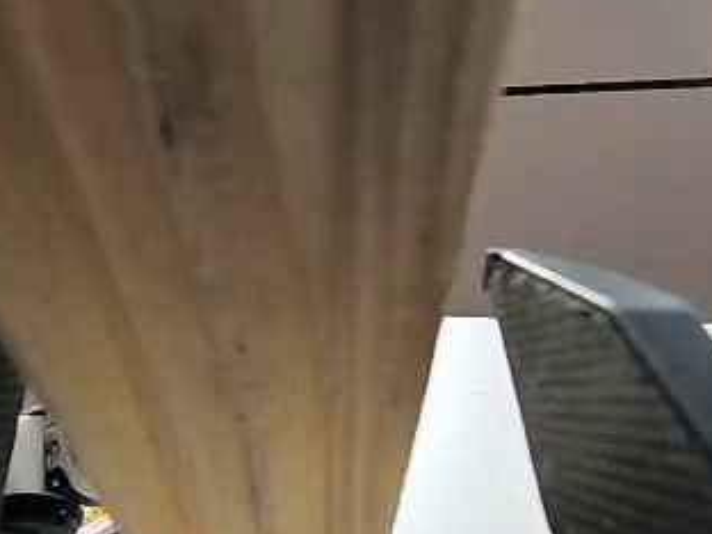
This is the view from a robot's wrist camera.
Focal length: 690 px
The depth of the spot at (391, 389) is 81 millimeters.
In this image, the depth of the spot at (551, 352) is roughly 90 millimeters.
The range from the camera to the spot at (366, 263) is 70 millimeters.
From where the picture was taken, the spot at (343, 484) is about 90 millimeters away.
In this image, the depth of the spot at (229, 357) is roughly 73 millimeters.
The Euclidean distance from the spot at (391, 389) to the spot at (366, 263) measures 18 millimeters.
The straight-line distance between the spot at (217, 450) and the spot at (229, 357) is 15 millimeters.
The actual distance between the spot at (551, 352) and the spot at (343, 484) is close to 31 millimeters.
